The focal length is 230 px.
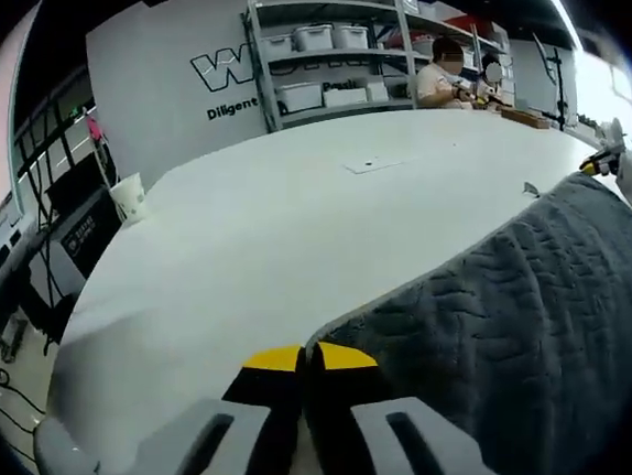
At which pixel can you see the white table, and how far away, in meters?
[281,220], 0.245 meters

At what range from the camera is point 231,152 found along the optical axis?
2.071 feet

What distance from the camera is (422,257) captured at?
0.545ft

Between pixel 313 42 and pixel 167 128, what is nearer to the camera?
pixel 313 42

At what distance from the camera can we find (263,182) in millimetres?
355

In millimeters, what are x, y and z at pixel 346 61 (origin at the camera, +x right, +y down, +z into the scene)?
(382, -2107, 2193)

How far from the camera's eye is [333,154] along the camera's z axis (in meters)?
0.41

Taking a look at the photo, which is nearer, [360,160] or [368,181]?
[368,181]

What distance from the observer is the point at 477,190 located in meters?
0.23

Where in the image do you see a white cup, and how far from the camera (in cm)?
(129,195), 33.3 cm

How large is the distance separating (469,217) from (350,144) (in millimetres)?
324

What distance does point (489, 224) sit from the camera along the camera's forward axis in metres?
0.18

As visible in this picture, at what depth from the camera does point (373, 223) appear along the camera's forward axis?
21.3cm

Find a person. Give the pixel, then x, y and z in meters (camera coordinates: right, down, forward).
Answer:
(442, 79), at (0.877, -1.084, 1.158)

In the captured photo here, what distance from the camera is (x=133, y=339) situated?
13.7 cm

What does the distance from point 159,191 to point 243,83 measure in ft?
6.96

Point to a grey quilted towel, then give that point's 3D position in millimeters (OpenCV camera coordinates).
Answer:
(501, 309), at (118, 44, 107)

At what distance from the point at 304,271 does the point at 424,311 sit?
0.09m

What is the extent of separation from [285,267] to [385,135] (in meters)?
0.46

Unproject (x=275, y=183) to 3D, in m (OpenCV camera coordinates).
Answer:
(-0.060, -0.081, 0.339)

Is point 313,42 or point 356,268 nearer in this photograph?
point 356,268
